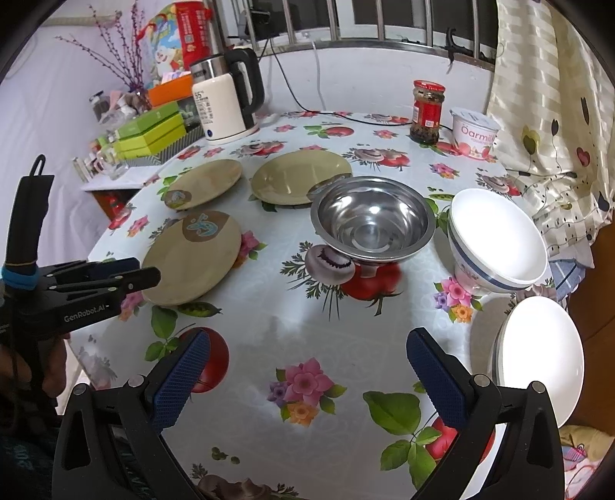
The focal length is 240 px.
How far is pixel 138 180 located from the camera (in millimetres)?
499

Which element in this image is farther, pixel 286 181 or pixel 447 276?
pixel 286 181

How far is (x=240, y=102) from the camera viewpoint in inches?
18.14

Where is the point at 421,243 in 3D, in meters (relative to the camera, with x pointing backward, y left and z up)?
(-0.196, -0.104, 0.017)

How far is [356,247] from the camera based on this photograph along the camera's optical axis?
9.91 inches

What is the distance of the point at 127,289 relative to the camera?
0.504 feet

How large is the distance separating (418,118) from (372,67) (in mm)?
312

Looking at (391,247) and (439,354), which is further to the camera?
(391,247)

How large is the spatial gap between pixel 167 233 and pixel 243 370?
0.750 feet

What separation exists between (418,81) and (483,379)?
485 millimetres

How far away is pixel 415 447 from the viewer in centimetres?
12.5

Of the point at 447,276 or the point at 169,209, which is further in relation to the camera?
the point at 169,209

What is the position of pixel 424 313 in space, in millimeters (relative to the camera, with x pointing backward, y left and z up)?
(-195, -108, -48)

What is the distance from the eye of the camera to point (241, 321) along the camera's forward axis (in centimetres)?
21.5

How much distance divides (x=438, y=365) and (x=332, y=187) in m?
0.23

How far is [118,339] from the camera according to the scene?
8.35 inches

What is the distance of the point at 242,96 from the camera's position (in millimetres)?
453
